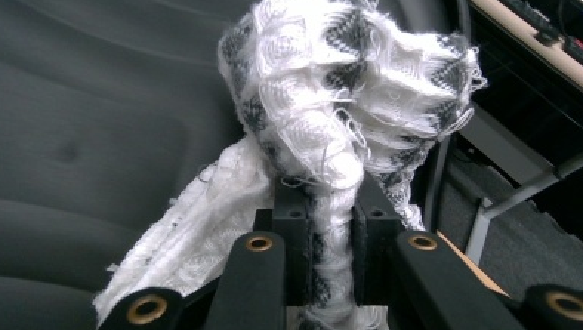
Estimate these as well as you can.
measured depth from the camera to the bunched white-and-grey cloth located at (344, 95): 9 centimetres.
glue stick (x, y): Glue stick not visible.
